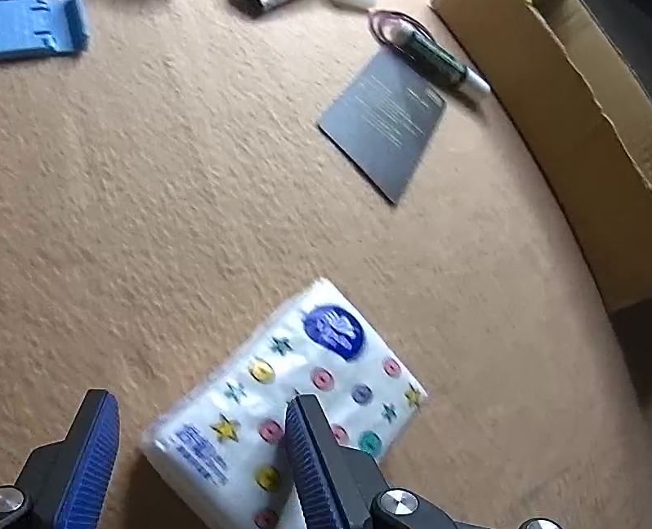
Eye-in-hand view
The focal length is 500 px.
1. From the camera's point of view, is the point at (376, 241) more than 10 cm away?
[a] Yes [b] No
a
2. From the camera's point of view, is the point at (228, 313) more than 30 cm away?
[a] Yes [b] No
b
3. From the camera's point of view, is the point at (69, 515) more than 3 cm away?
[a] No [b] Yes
b
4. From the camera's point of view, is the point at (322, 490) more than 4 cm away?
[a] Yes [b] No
a
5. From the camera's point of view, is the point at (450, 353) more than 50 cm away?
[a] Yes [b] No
b
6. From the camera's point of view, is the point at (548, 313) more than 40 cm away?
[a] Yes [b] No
b
